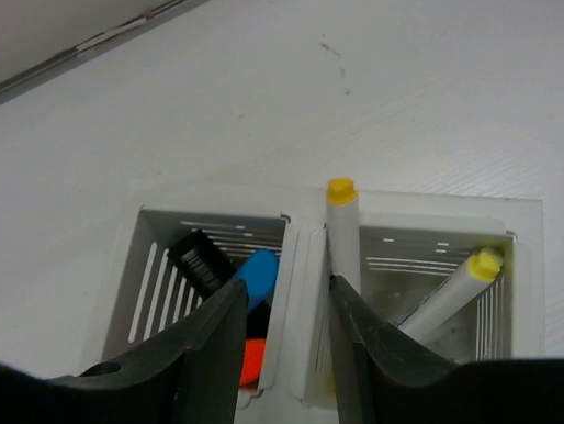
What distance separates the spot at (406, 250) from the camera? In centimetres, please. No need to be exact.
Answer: The depth is 19 centimetres.
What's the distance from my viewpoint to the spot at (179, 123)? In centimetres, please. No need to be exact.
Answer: I'd say 39 centimetres.
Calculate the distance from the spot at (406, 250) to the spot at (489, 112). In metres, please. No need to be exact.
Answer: It comes to 0.19 metres.
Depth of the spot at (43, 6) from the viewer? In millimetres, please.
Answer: Around 446 millimetres.
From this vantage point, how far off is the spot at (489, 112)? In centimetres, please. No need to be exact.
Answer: Depth: 32 centimetres.
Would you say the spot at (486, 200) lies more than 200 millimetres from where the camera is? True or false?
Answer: False
